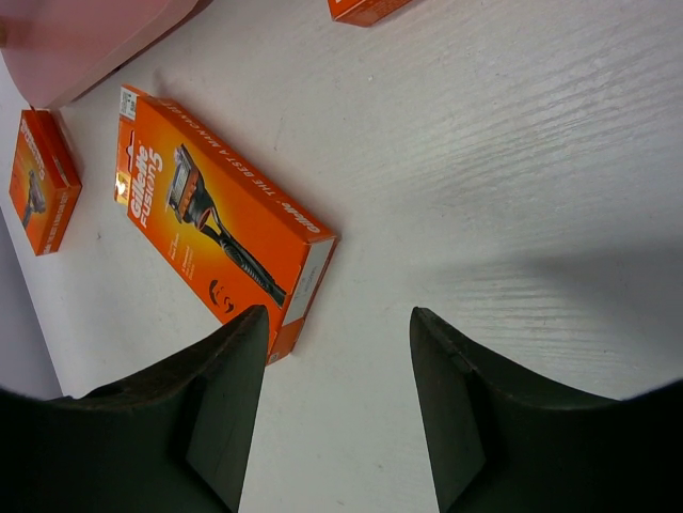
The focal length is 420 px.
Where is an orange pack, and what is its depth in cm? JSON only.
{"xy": [44, 182], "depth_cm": 45.2}
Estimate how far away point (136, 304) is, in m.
0.43
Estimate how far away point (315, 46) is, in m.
0.20
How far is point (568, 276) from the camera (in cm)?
15.5
